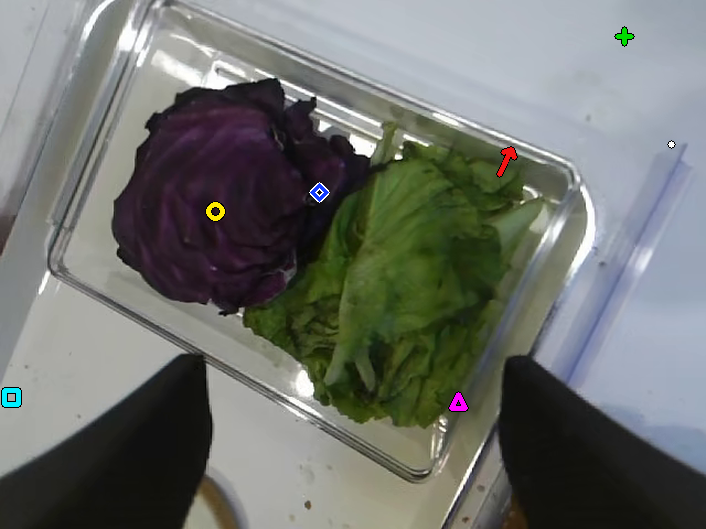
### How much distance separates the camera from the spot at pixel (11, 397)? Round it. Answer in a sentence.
The depth is 12in.

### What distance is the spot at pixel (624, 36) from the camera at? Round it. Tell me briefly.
Roughly 9in.

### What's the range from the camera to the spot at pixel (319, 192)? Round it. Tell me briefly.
About 9in.

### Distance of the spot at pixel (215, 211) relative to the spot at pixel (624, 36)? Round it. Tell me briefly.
Roughly 8in.

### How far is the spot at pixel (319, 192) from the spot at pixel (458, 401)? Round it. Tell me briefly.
~4in

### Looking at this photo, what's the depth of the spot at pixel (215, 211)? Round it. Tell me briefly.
9in, roughly.

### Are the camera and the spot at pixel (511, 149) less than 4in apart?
no

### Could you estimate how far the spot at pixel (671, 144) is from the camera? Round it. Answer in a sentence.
Its depth is about 9in.

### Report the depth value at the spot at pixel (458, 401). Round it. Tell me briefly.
Close to 10in.

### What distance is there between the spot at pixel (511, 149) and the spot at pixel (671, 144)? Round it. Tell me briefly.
Somewhere around 3in.

